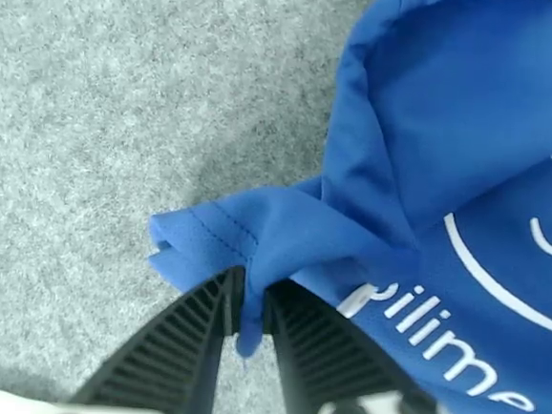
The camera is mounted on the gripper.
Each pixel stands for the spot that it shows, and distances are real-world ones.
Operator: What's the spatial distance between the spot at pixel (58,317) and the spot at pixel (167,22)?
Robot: 14.6 cm
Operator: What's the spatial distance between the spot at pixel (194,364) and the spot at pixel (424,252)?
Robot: 9.6 cm
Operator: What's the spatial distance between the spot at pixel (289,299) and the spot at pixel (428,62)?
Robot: 9.5 cm
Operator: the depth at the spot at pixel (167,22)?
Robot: 18.7 cm
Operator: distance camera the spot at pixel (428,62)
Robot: 15.0 cm
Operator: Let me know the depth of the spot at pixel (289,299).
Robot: 11.8 cm
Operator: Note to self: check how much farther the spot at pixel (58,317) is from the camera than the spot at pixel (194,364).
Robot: 11.7 cm
